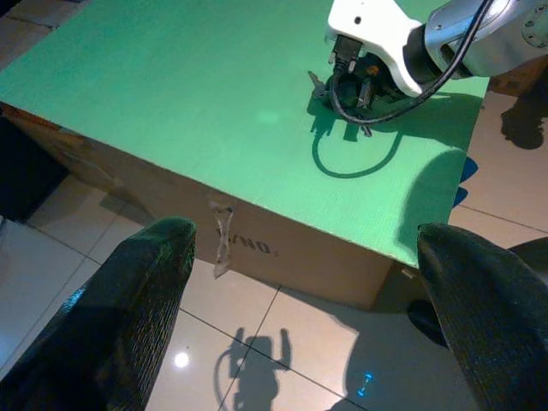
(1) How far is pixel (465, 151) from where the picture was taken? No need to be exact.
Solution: about 0.34 meters
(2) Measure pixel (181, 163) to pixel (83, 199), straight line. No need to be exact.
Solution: about 0.81 meters
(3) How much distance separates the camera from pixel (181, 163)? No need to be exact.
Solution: about 0.36 meters
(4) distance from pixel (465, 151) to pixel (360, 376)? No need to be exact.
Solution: about 0.58 meters
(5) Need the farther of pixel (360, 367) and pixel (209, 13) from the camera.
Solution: pixel (360, 367)
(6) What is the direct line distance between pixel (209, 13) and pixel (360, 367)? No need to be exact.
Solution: about 0.73 meters
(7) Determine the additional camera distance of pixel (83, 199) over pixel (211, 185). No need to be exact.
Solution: about 0.67 meters
